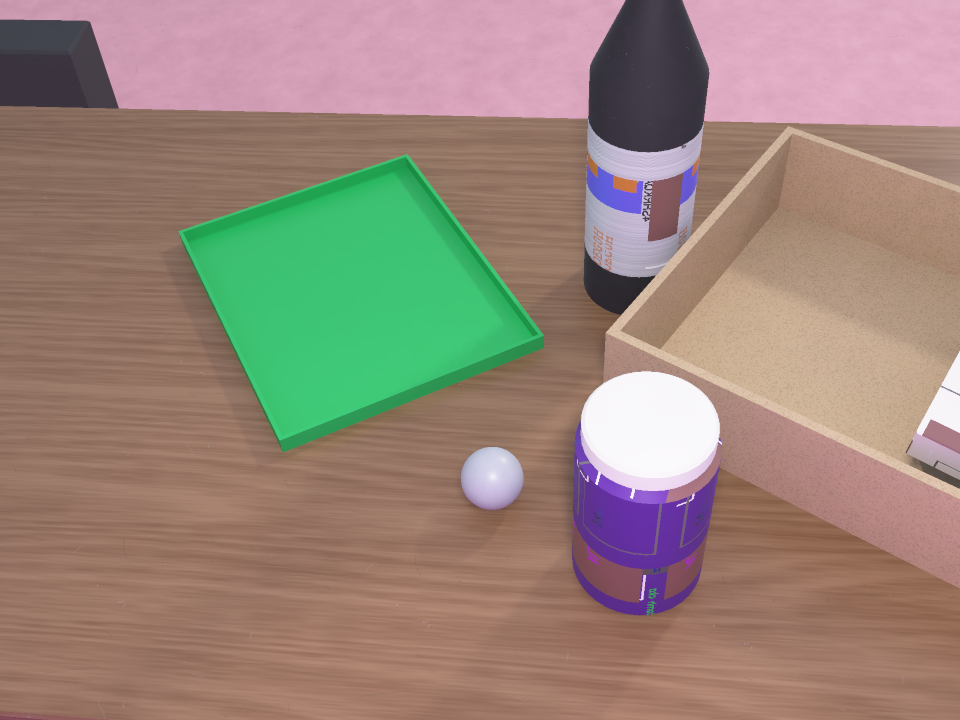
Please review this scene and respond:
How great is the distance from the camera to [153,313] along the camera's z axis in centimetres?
87.1

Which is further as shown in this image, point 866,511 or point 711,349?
point 711,349

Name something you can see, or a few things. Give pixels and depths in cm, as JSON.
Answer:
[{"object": "ball", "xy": [492, 478], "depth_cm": 70.7}]

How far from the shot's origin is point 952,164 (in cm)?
94.6

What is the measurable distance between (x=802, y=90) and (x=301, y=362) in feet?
5.698

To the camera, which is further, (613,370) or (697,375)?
(613,370)

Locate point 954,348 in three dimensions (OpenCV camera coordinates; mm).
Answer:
(333, -8, 805)

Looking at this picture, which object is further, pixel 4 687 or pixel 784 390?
pixel 784 390

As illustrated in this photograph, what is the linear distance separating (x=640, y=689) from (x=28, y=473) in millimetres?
428

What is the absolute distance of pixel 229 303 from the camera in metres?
0.870

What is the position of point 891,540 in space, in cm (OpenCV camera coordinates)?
(24.8, 10.9, 69.1)

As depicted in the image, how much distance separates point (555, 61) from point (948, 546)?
6.173ft

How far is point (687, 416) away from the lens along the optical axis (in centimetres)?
60.1

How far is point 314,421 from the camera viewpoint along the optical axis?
2.583ft

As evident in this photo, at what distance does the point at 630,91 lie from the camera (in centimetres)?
70.7

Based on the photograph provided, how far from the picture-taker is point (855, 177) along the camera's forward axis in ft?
2.797

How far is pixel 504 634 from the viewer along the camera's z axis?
2.213ft

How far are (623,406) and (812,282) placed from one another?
31.3cm
